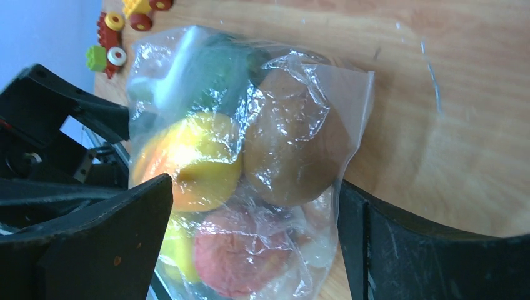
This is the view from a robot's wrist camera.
<question>State whether the food at x=192, y=152 appears left or right of the gripper. Return JSON.</question>
<answer>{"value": "left"}</answer>
